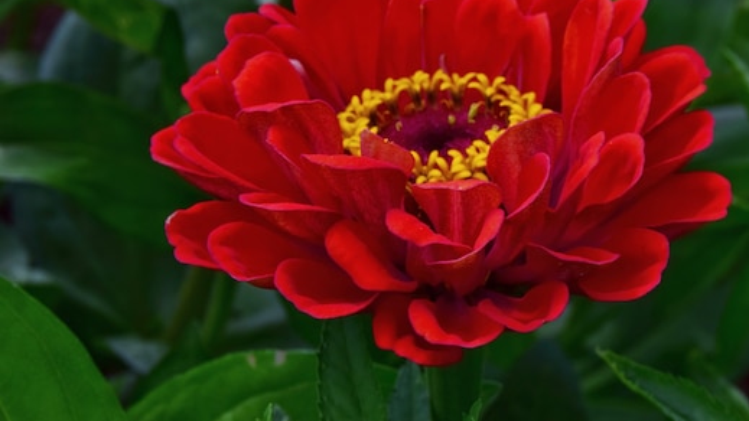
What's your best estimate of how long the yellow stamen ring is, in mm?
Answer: Looks like 31 mm.
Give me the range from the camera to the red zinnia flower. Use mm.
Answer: That's 289 mm.
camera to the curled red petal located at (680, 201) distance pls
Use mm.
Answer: 271 mm.
